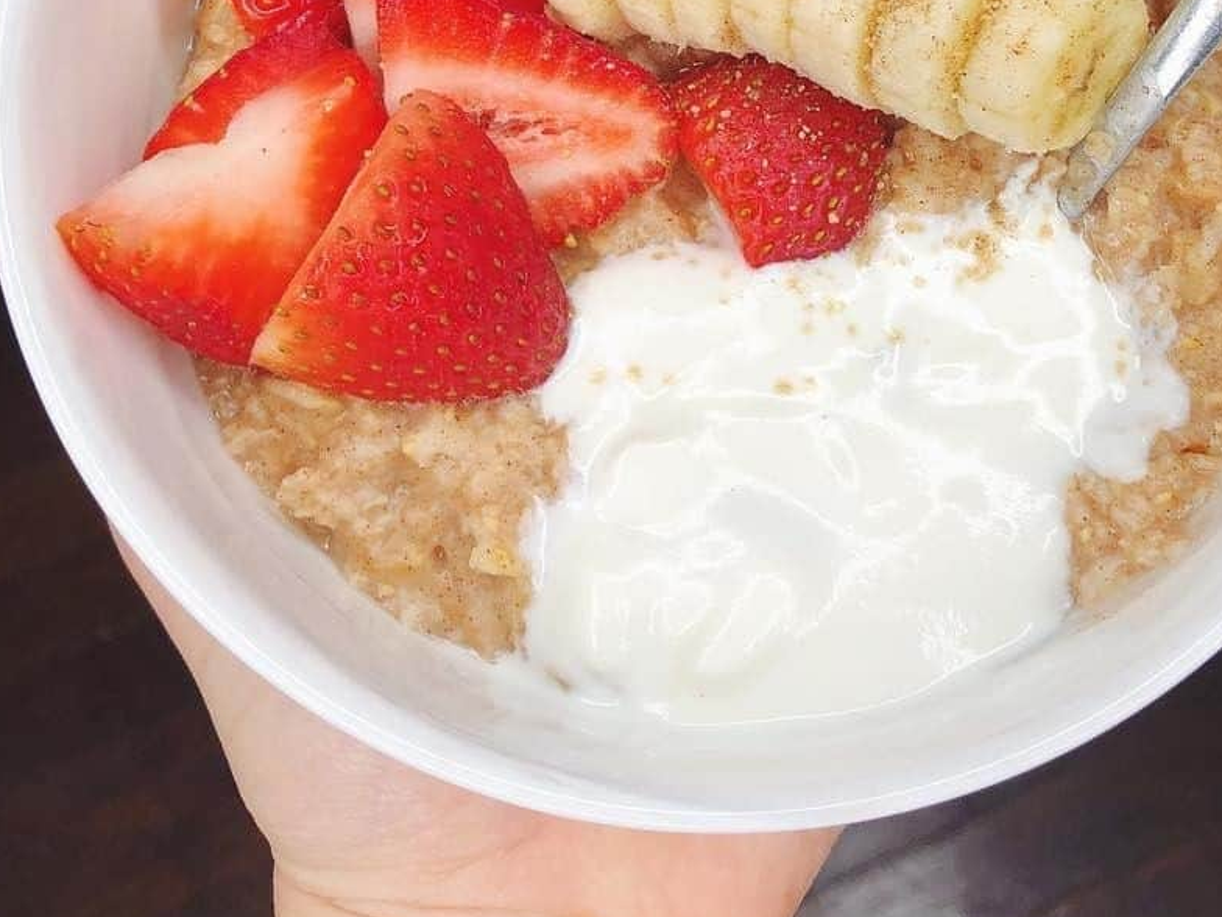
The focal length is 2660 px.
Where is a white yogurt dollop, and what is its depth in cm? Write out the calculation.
Location: (829, 463)
Endpoints: (532, 605), (1129, 322)
Size in the image = sqrt((1129 - 532)^2 + (605 - 322)^2) = 661 px
Actual size ≈ 7.6 cm
Depth = focal length * actual size / size in the image = 2660 * 7.6 / 661 = 30.6 cm
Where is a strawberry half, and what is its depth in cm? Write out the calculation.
Location: (233, 195)
Endpoints: (134, 314), (348, 52)
Size in the image = sqrt((348 - 134)^2 + (314 - 52)^2) = 338 px
Actual size ≈ 3.8 cm
Depth = focal length * actual size / size in the image = 2660 * 3.8 / 338 = 29.9 cm
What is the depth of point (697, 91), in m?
0.31
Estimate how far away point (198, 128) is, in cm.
30.5
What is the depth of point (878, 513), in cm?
30.4
